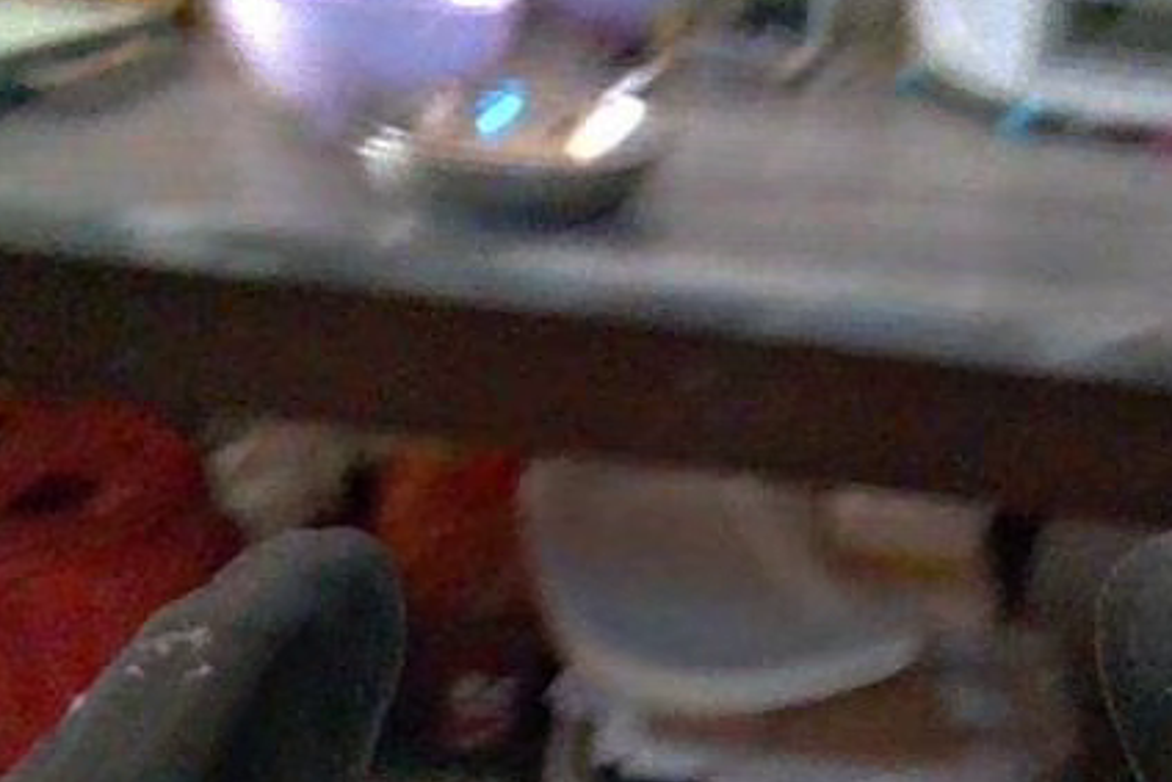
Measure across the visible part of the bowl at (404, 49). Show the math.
True size ≈ 12.6 cm
Endpoints: (233, 49), (509, 49)
Apparent size = 509 - 233 = 276 px
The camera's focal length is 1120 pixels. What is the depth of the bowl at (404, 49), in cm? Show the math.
Depth = focal length * true size / apparent size = 1120 * 12.6 / 276 = 51.1 cm
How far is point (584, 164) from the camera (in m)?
0.43
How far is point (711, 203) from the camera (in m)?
0.49
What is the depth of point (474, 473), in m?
1.02
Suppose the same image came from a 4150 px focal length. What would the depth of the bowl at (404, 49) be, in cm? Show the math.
Depth = focal length * true size / apparent size = 4150 * 12.6 / 276 = 189.5 cm
